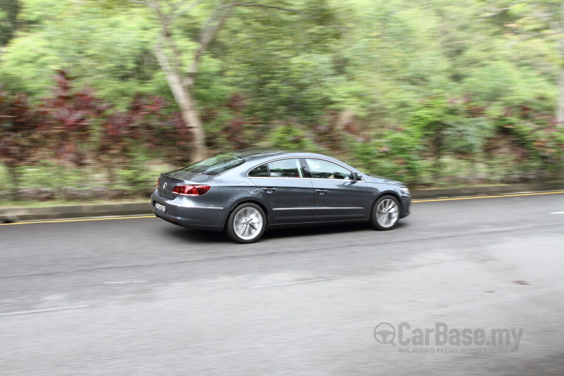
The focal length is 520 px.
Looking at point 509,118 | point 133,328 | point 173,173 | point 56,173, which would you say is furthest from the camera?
point 509,118

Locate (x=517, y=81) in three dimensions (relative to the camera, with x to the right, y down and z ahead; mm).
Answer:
(8269, -3747, 18297)

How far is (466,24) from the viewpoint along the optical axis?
82.6 ft

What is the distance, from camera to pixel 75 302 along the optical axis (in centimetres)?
544

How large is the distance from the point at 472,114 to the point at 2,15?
1525 cm

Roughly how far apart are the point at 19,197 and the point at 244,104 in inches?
228

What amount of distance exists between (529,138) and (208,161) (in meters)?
11.4

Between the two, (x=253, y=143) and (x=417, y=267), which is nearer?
(x=417, y=267)

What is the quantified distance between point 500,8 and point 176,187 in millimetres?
15786

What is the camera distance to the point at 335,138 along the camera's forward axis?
13.9 m

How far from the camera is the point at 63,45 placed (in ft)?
43.4

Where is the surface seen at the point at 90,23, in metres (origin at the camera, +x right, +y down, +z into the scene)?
(-4.86, -4.16, 13.20)

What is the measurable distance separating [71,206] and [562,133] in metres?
14.4

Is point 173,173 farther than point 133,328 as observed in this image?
Yes

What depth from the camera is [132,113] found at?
11.7 m

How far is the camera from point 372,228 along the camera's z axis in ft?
31.7

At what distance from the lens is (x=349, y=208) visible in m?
9.09

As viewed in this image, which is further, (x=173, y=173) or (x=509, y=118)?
(x=509, y=118)

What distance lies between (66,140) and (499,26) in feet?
73.4

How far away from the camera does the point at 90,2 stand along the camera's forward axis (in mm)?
13320

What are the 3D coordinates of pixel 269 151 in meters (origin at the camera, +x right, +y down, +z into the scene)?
(-0.22, -0.63, 8.90)

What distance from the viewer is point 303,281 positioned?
6340 millimetres

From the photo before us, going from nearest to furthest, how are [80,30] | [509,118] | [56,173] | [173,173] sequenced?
[173,173] → [56,173] → [80,30] → [509,118]
